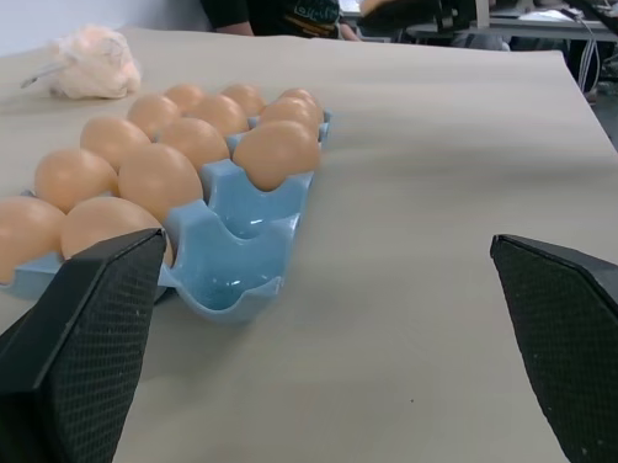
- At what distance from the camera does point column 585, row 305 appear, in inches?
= 2.9
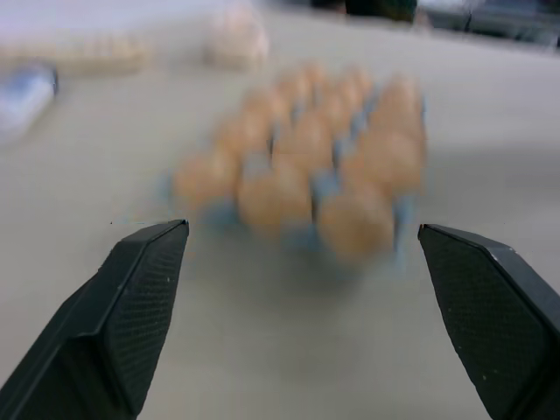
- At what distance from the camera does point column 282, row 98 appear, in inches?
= 11.8
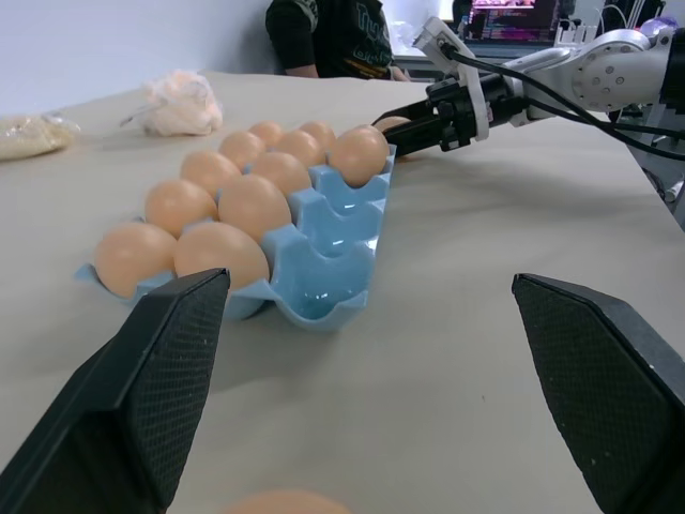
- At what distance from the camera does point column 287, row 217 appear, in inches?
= 9.3
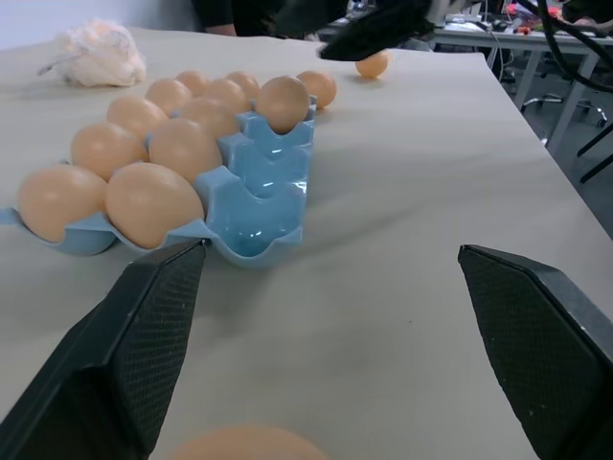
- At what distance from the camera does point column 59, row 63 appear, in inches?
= 17.7
